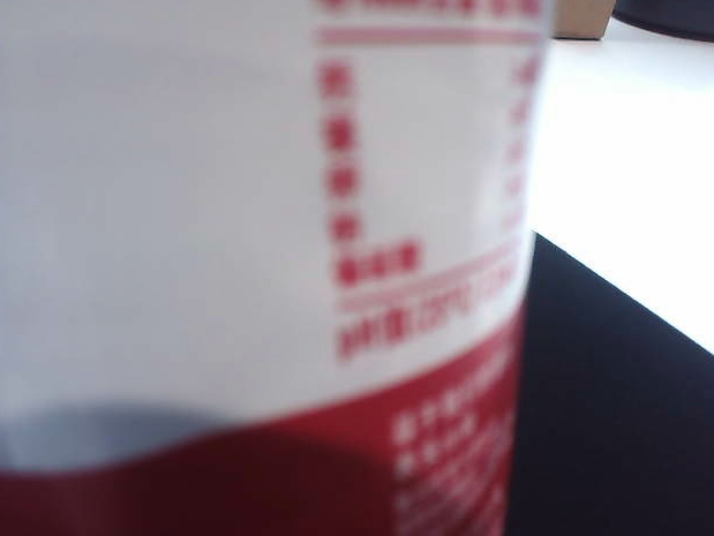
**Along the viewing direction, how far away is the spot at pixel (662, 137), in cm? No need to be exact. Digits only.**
25

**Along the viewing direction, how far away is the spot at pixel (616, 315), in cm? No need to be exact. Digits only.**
16

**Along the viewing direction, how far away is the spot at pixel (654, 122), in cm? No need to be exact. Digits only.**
27

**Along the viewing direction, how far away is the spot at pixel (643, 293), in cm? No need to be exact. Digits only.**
17

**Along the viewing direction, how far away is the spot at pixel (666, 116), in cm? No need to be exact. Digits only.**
27

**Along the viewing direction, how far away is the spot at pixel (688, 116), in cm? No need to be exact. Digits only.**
27

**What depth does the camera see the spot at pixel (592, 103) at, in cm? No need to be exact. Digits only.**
28

